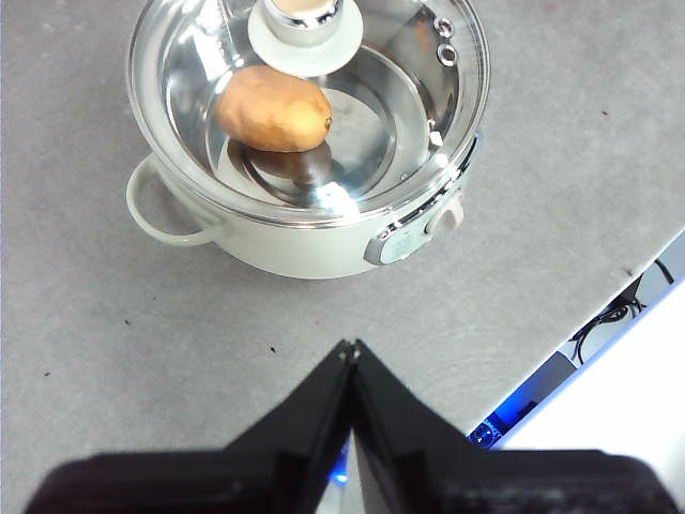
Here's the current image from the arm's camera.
Which of the spot at (36, 72) or the spot at (228, 160) is the shorter distance from the camera?
the spot at (228, 160)

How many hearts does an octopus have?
An octopus has three hearts.

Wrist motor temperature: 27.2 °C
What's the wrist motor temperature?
The wrist motor temperature is 27.2 °C.

From where this photo was taken, how far away is the orange-brown potato located at (274, 108)?
334 millimeters

Depth estimate for the pot located at (305, 230), please.
308 millimeters

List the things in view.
Pot, glass lid, potato, black gripper, cables, grey surface

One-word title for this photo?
Cookware

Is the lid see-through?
Yes, it's clear.

